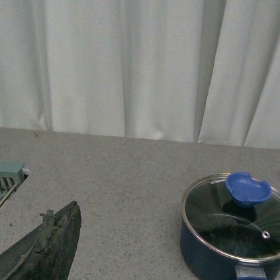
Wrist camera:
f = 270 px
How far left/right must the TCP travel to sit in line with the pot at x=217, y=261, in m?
Best guess: 0.057 meters to the right.
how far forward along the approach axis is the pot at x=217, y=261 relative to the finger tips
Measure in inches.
Still 5.7 inches.
